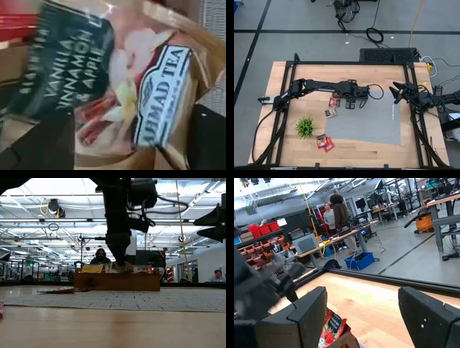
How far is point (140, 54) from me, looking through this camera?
0.111m
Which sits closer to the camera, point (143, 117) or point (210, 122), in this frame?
Point (210, 122)
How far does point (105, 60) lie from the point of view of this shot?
0.113m
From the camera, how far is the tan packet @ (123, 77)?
0.113m
